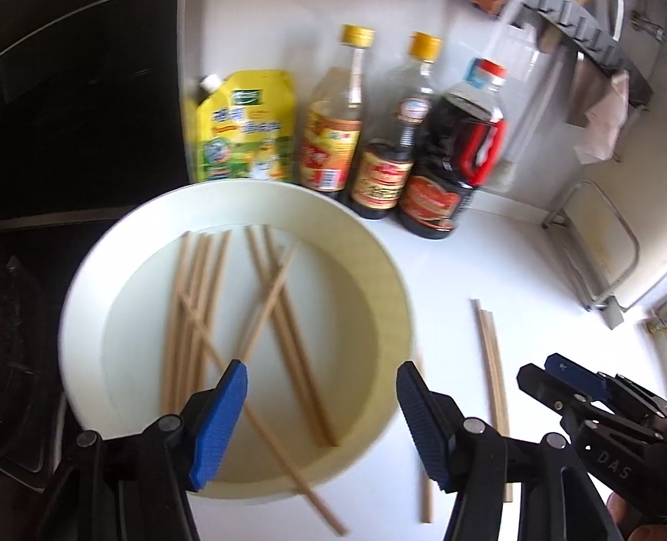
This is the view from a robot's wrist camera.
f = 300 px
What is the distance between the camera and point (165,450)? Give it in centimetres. 5.8 centimetres or so.
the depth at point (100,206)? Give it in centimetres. 32.3 centimetres.
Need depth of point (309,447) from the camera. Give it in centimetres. It's roughly 20.1 centimetres from the lens.
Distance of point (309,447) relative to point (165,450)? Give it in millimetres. Roughly 171 millimetres in a straight line.
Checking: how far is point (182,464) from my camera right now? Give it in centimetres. About 5.9 centimetres.
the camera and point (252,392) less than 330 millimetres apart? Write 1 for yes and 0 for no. 1
